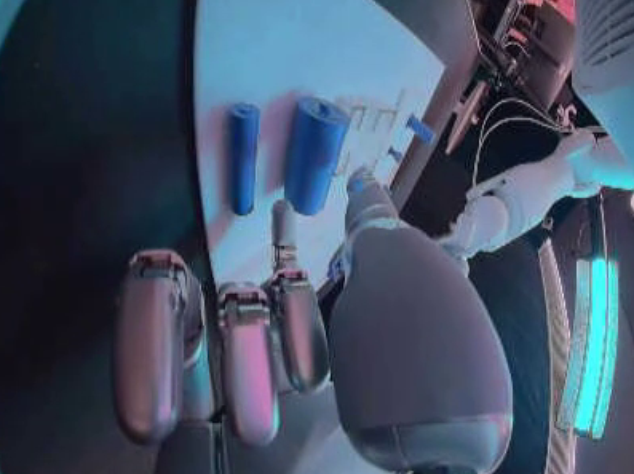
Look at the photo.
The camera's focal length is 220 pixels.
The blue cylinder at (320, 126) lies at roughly 11.3 centimetres from the camera.
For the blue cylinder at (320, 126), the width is 3.0 centimetres.
